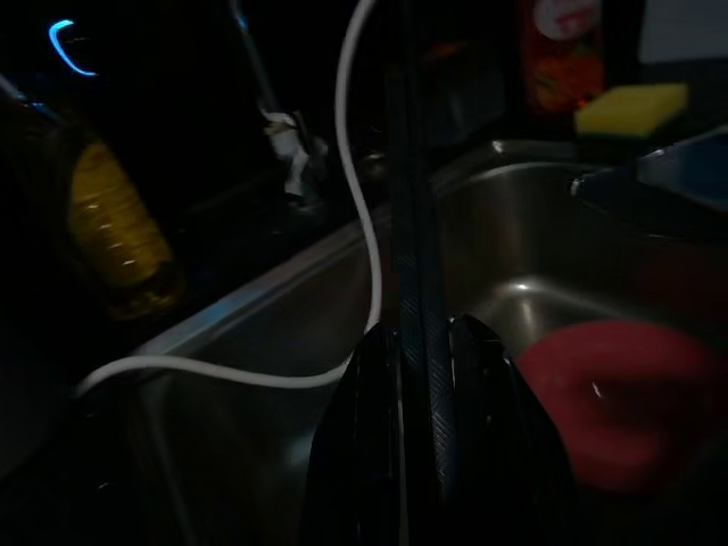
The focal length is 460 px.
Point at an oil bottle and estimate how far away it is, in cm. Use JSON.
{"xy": [76, 184], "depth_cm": 41.0}
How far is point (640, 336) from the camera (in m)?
0.51
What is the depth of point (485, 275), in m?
0.62
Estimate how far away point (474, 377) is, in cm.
8.3
